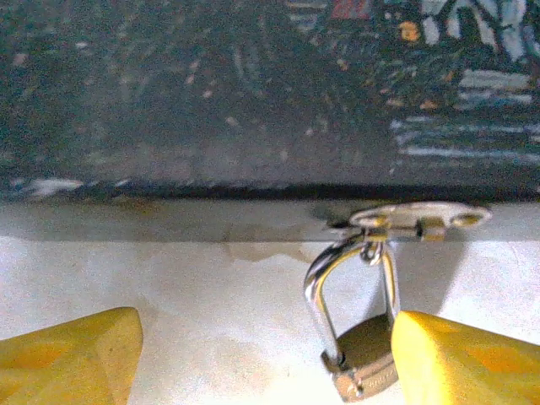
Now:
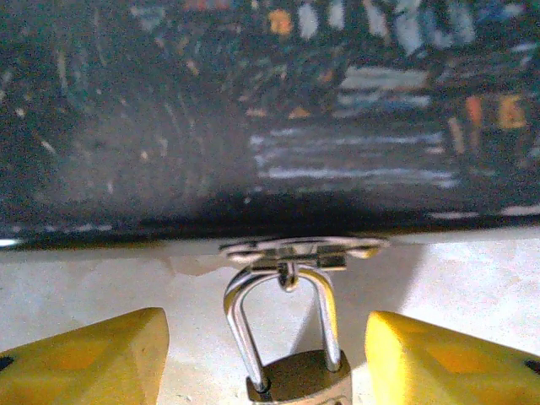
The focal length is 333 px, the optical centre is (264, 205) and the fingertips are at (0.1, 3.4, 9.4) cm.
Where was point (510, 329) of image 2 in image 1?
[538, 326]
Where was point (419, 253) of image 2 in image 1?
[463, 249]
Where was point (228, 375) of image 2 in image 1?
[281, 354]
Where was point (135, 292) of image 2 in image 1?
[197, 274]
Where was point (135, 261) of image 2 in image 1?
[197, 246]
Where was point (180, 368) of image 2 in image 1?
[236, 345]
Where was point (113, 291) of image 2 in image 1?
[177, 272]
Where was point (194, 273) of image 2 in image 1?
[251, 259]
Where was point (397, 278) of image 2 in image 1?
[442, 270]
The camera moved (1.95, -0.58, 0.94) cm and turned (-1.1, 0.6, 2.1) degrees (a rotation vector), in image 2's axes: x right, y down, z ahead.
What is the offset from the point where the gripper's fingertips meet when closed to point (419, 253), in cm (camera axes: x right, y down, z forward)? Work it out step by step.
Same point in image 1: (463, 249)
Lens distortion: small
Corrected for the turn = (463, 249) rotated by (1.1, -0.6, -2.1) degrees = (459, 235)
Parallax in x = 459 - 419 = 40 px
Pixels from centre = 459 - 264 = 195 px
Depth = (focal length * move right - pixels from centre * move ahead) / parallax = (333 * 1.95 - 195 * 0.94) / 40 = (649.35 - 183.3) / 40 = 466.05 / 40 = 11.7 cm
Right of the camera = (x - centre x) * depth / focal length = (419 - 264) * 11.7 / 333 = 5.4 cm
Down from the camera = (y - centre y) * depth / focal length = (253 - 205) * 11.7 / 333 = 1.7 cm
Offset = (right, down, depth) - fingertips = (5.4, 1.7, 11.7) - (0.1, 3.4, 9.4) = (5.3, -1.7, 2.3) cm
Between the fingers? no
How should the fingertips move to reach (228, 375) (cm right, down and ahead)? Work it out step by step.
Same point in image 1: (281, 354)
Lens distortion: small
Corrected for the turn = (281, 354) rotated by (1.1, -0.6, -2.1) degrees = (283, 346)
Parallax in x = 283 - 228 = 55 px
Pixels from centre = 283 - 264 = 19 px
Depth = (focal length * move right - pixels from centre * move ahead) / parallax = (333 * 1.95 - 19 * 0.94) / 55 = (649.35 - 17.86) / 55 = 631.49 / 55 = 11.5 cm
Right of the camera = (x - centre x) * depth / focal length = (228 - 264) * 11.5 / 333 = -1.2 cm
Down from the camera = (y - centre y) * depth / focal length = (375 - 205) * 11.5 / 333 = 5.9 cm
Offset = (right, down, depth) - fingertips = (-1.2, 5.9, 11.5) - (0.1, 3.4, 9.4) = (-1.3, 2.5, 2.1) cm
Between the fingers? no
